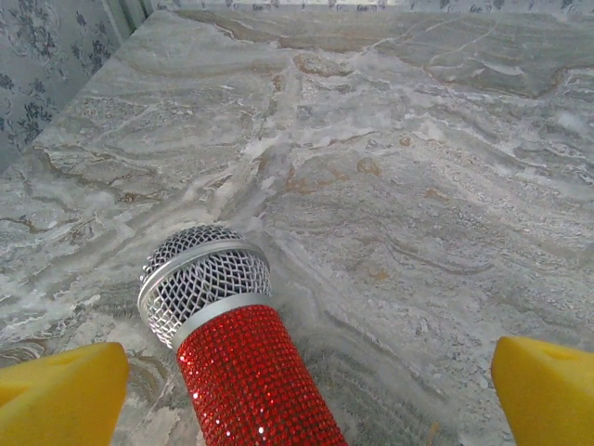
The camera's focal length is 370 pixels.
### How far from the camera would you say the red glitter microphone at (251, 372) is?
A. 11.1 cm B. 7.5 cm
A.

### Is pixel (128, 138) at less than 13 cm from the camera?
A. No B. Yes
A.

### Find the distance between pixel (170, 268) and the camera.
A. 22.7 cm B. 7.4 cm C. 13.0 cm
C.

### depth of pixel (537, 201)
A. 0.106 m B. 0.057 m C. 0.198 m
C.

